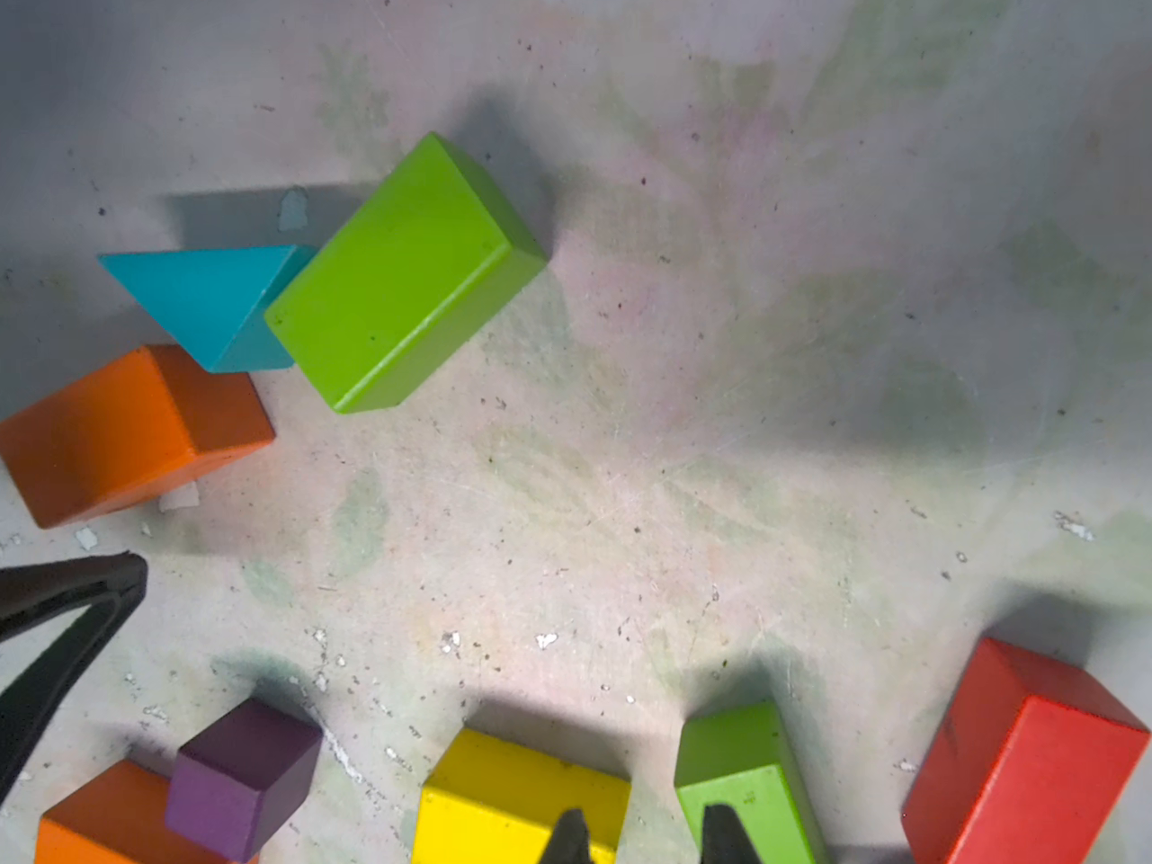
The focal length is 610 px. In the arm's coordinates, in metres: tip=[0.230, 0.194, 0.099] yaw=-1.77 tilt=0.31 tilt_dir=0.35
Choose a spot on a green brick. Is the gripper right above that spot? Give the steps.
Green brick: pixel (406, 271)
Where the gripper would land: (681, 600)
Gap right in the image ≈ -0.063 m
Gap up in the image ≈ 0.084 m
Image right, in the arm's axes = (cos(yaw), sin(yaw)) = (cos(-1.77), sin(-1.77)) = (-0.198, -0.980)
Image up, in the arm's axes = (-sin(yaw), cos(yaw)) = (0.980, -0.198)
Move = gap right · image right + gap up · image up = -0.063 · (-0.198, -0.980) + 0.084 · (0.980, -0.198) = (0.095, 0.045) m
Target = tip + move = (0.230, 0.194) + (0.095, 0.045) = (0.325, 0.239) m
Length of the move = √(0.095² + 0.045²) = 0.105 m
Lined up (within 0.02 m)? 0.105 ≥ 0.02, so no
